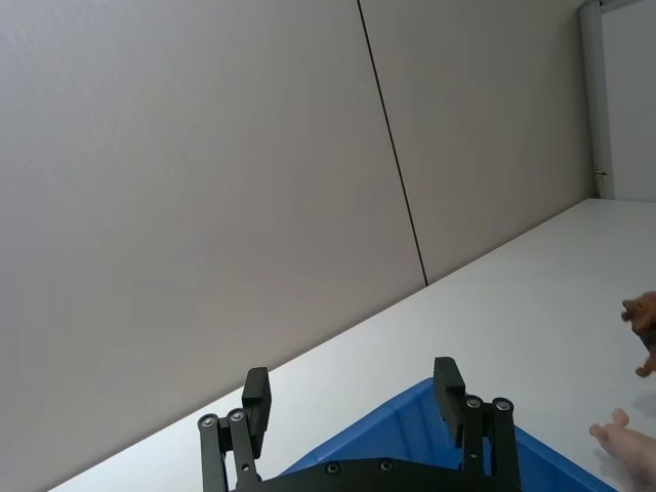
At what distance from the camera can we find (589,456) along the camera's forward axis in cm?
30.7

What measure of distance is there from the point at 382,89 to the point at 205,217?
296mm

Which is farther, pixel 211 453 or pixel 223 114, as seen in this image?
pixel 223 114

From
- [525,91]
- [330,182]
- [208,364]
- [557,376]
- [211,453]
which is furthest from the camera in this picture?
[525,91]

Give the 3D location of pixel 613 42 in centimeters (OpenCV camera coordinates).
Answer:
(45.8, -31.9, 64.6)

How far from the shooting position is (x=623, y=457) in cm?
27.8

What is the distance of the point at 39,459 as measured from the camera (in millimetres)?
422

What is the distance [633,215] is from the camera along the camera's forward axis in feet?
2.17

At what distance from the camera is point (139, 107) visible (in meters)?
0.43

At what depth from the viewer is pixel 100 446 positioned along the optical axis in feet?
1.47

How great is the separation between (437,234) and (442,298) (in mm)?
105

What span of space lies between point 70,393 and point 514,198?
2.295 feet

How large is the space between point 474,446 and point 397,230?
476 mm

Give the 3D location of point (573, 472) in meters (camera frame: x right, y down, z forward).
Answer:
(0.143, 0.136, 0.235)

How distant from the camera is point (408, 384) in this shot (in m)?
0.44

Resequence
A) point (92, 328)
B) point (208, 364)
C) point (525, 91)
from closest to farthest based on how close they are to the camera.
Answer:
point (92, 328), point (208, 364), point (525, 91)

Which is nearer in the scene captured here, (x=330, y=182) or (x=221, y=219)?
(x=221, y=219)

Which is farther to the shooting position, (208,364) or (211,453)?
(208,364)

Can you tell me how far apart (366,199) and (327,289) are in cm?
13.8

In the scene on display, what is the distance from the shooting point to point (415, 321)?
0.56 meters

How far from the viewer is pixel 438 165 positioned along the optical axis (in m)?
0.62

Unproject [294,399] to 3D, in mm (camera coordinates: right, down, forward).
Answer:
(-41, 186, 471)

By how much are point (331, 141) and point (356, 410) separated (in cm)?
33.0
